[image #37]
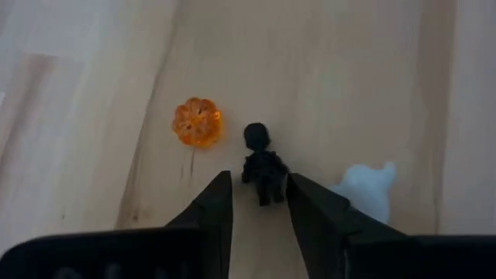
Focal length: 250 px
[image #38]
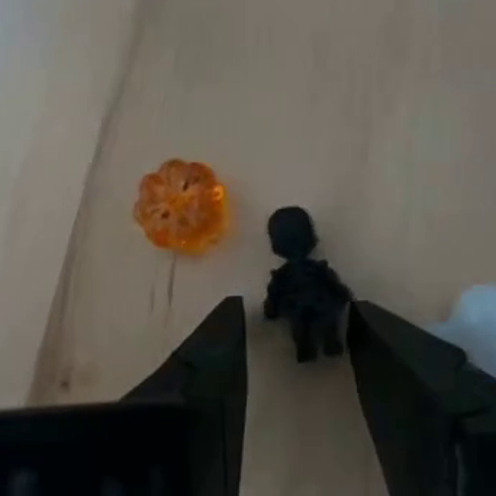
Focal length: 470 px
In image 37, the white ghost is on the right.
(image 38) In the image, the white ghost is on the right.
